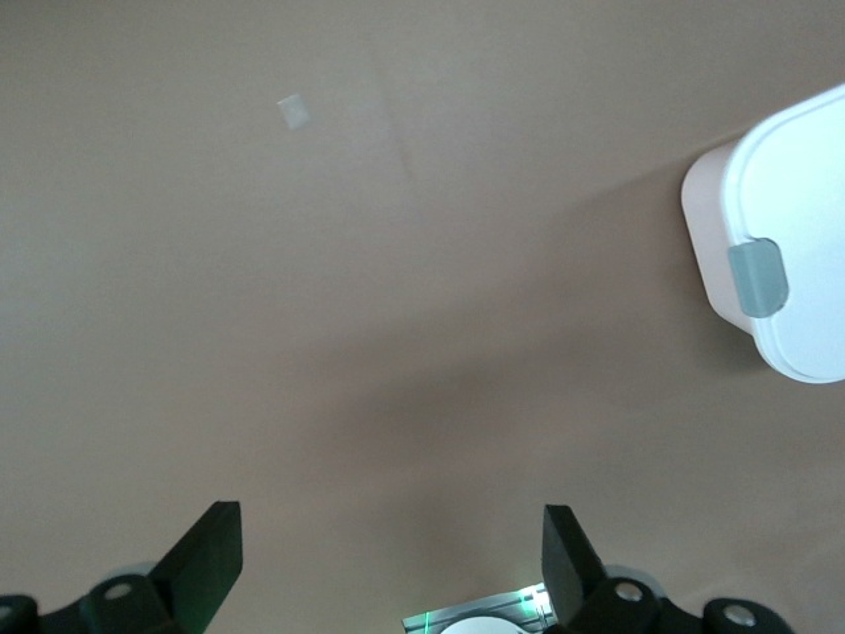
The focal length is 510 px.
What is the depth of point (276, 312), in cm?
58.5
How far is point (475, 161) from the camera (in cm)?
54.1
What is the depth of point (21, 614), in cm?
9.6
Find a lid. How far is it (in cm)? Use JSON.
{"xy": [784, 175], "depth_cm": 40.0}
